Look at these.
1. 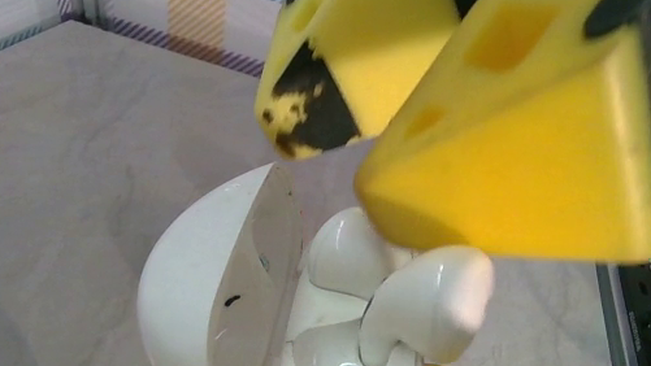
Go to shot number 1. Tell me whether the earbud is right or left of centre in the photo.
Right.
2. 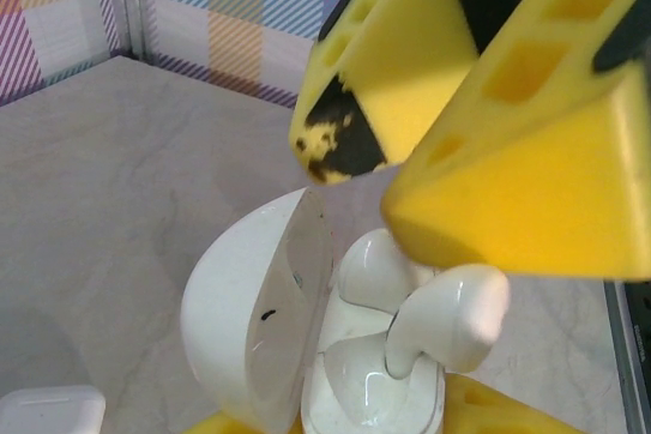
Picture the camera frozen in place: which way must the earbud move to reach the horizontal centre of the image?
Left.
